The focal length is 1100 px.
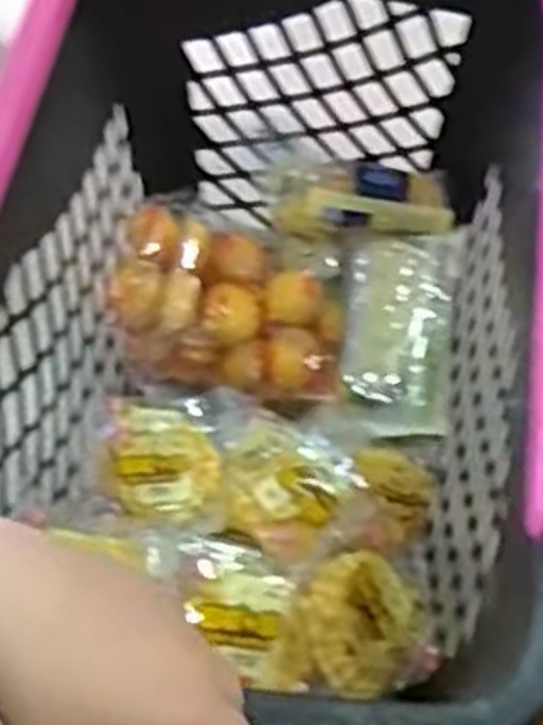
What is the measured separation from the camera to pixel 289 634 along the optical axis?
71.7cm

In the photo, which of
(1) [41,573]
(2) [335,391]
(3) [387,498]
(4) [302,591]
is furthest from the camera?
(2) [335,391]

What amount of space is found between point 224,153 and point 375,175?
17.0 centimetres

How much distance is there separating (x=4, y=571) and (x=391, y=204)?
2.076ft

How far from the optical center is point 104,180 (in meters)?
0.88

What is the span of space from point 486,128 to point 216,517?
0.40 m

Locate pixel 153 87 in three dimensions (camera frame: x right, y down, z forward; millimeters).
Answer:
(-103, -240, 941)

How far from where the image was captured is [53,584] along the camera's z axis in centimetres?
35.9

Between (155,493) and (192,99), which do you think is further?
(192,99)

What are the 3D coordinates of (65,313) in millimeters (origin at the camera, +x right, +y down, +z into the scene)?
(-152, -37, 816)

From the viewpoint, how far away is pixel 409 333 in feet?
2.97

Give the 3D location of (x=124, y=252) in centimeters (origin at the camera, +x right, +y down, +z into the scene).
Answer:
(-12.4, -9.4, 92.9)

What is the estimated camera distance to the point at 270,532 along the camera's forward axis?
2.581ft

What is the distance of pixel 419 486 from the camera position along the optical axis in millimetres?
835

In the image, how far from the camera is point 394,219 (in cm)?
93.5

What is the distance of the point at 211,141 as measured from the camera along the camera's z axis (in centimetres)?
100.6

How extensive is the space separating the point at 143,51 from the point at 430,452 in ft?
1.33

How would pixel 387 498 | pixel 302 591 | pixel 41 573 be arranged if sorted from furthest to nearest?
pixel 387 498 → pixel 302 591 → pixel 41 573

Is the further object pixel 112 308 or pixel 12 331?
pixel 112 308

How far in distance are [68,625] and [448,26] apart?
625mm

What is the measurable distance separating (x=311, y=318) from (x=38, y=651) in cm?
59.4

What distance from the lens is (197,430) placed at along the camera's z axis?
2.857 ft
